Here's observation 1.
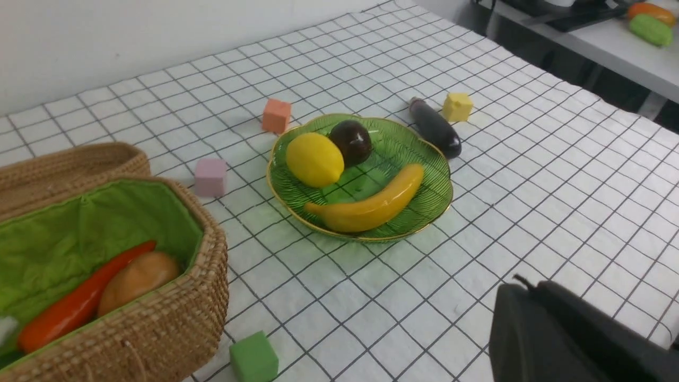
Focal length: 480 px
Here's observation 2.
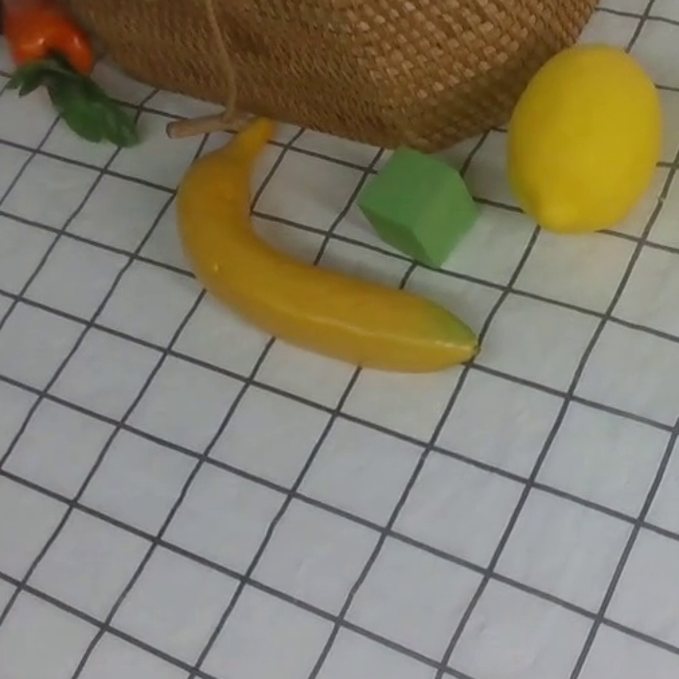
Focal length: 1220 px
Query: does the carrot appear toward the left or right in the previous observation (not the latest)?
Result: left
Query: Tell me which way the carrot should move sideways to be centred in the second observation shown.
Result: right
